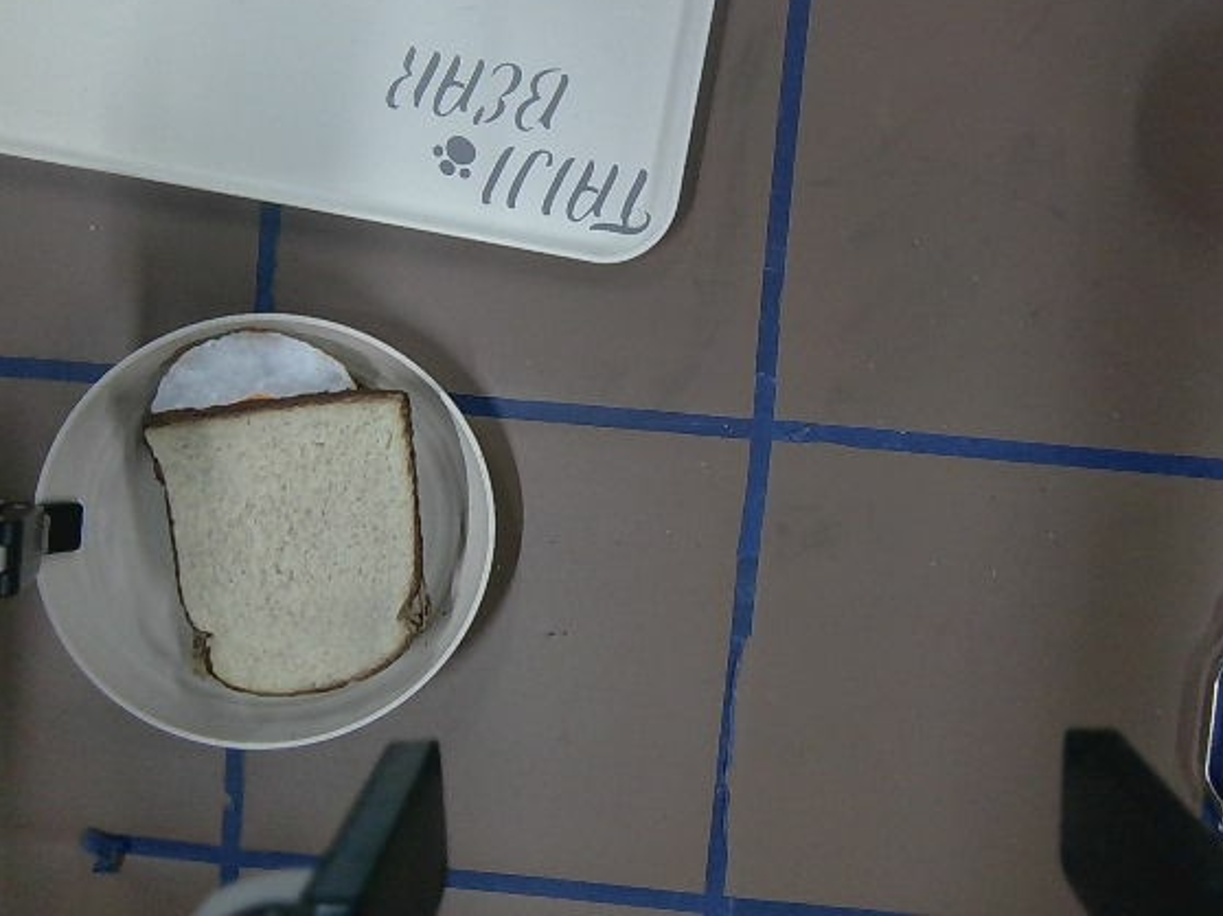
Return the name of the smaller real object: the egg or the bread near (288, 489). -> the egg
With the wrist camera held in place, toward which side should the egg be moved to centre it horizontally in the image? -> right
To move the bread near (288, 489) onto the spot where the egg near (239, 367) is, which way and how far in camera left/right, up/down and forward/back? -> left by 2.4 centimeters, up by 5.8 centimeters, forward by 0.3 centimeters
